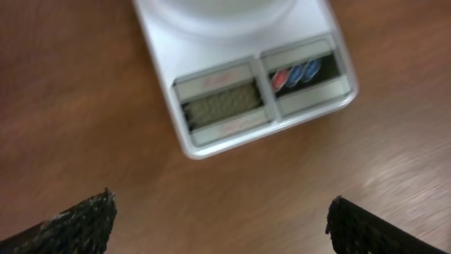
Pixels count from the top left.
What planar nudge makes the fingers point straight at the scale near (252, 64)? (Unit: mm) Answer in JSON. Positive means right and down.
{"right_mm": 23, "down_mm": -36}

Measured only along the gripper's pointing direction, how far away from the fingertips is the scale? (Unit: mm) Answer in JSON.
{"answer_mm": 122}

